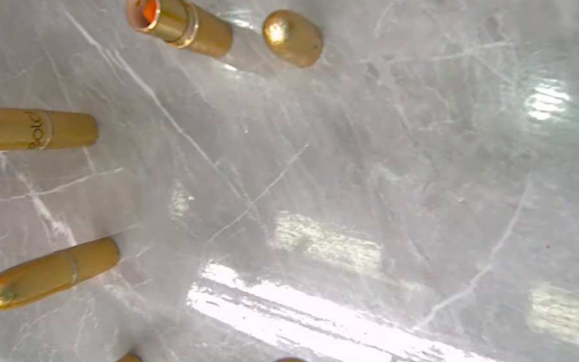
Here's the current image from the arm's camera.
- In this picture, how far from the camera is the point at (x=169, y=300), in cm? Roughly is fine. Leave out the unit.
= 25
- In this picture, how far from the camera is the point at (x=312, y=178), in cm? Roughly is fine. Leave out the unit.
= 21
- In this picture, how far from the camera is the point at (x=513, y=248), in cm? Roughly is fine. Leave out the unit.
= 19
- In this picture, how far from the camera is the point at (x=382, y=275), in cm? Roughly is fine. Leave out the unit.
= 21
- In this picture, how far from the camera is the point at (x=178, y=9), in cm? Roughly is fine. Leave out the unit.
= 18
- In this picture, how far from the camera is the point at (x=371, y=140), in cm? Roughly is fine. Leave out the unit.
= 20
